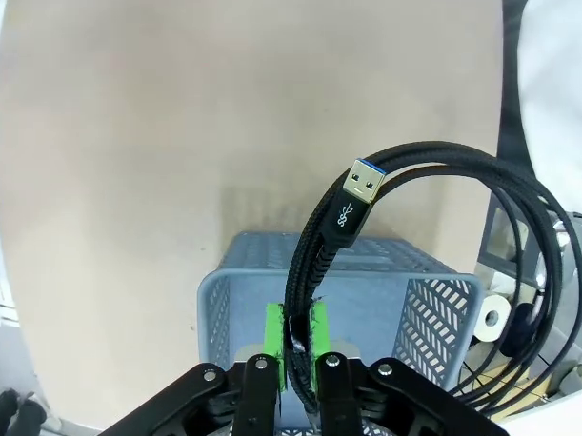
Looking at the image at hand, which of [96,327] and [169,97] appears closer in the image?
[169,97]

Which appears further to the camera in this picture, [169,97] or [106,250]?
[106,250]

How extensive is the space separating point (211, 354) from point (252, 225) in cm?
13.9

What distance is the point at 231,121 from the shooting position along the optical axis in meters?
0.32

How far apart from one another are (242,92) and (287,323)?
24.5 cm

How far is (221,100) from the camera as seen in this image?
12.40 inches

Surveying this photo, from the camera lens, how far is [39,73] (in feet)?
0.94

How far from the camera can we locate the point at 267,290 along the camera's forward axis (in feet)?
1.19

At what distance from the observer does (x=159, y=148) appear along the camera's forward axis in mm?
321

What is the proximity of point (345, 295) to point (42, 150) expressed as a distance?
1.241ft

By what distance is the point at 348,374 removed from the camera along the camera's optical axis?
95 millimetres

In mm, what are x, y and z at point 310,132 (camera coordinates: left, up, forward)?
(-18, 83, 329)

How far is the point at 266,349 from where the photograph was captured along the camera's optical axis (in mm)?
112

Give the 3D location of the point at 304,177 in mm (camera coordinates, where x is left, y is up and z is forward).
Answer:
(-13, 40, 339)

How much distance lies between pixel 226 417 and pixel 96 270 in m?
0.32

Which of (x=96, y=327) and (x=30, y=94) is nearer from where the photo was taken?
(x=30, y=94)

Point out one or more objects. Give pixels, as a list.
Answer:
- coiled black USB cable (351,210)

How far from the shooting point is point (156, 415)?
0.258 ft
